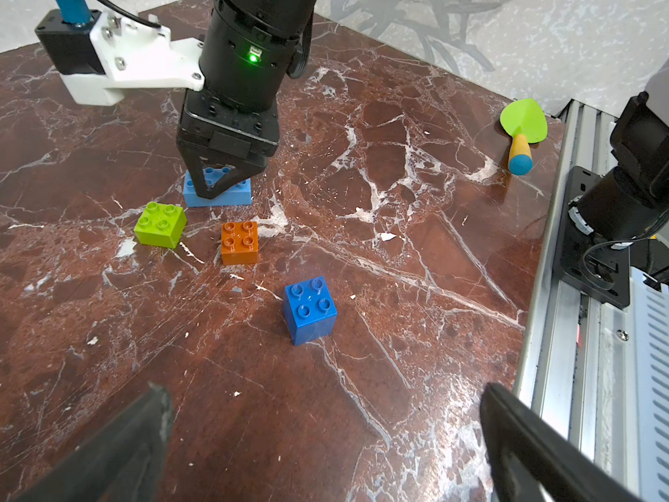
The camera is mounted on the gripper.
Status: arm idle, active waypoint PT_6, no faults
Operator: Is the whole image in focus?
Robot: No, the nearest fingers are blurred
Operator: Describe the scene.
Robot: A few colourful toy bricks sit on a reddish-brown marbled surface, with a black robot arm reaching in from the top. A toy shovel lies near a metal rail on the right, where more black robotic hardware is mounted. Blurred dark gripper fingers show at the bottom edge.
Operator: left/right distance from the fingertips to the dark-blue brick @ 309,307
Give it in mm. A rough figure will do. Return JSON. Use signs: + is right.
Robot: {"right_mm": -12}
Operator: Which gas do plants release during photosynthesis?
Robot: Oxygen
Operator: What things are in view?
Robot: Toy bricks, a small toy shovel, black robot arm parts, a metal rail and dark gripper fingers are in view.
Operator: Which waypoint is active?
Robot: PT_6
